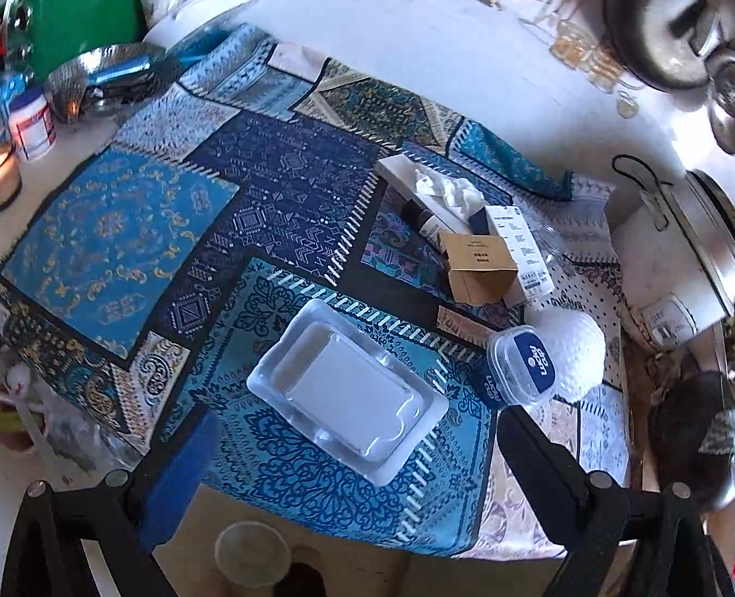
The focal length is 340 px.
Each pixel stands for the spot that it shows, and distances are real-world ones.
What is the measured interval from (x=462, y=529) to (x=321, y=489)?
0.420 feet

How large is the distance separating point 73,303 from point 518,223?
474 mm

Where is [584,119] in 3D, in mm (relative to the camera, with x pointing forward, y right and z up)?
(426, 376, 315)

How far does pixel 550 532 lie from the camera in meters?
0.062

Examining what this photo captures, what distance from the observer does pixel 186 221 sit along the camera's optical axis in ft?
0.898

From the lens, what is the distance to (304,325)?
220 millimetres

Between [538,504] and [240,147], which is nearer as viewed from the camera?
[538,504]

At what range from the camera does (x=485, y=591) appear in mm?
472

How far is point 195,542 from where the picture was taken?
24.61 inches

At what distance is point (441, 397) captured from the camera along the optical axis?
0.214 metres

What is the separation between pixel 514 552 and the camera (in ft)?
0.750

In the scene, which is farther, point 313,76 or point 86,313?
point 313,76

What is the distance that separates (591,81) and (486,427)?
554mm

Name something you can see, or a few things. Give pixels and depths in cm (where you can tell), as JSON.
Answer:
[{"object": "brown cardboard box", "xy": [480, 268], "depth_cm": 28.6}, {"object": "crumpled tissue", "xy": [444, 189], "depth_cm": 37.4}, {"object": "clear plastic blister tray", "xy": [349, 393]}]

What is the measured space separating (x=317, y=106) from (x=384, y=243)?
0.909 ft

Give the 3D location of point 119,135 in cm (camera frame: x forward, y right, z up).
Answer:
(29.5, -30.6, 21.0)

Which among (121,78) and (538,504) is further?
(121,78)

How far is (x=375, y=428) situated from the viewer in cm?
20.3
